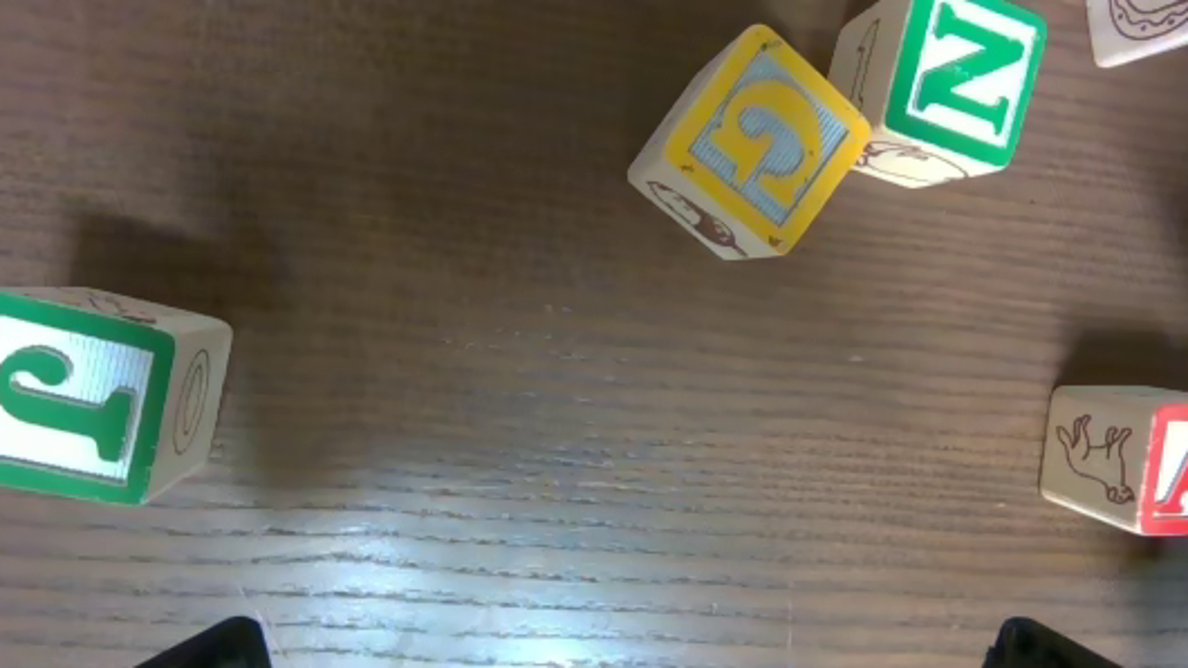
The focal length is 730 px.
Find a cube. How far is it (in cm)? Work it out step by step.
Pixel: (747, 155)
Opposite edges: (684, 94), (822, 205)
Size in pixels = √((822 - 684)² + (205 - 94)²) = 177 px
Actual size ≈ 3.2 cm
Distance = focal length · actual size / size in pixels = 730 · 3.2 / 177 = 13.2 cm
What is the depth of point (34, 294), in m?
0.120
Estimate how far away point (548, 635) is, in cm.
16.9
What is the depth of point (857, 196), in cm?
16.7
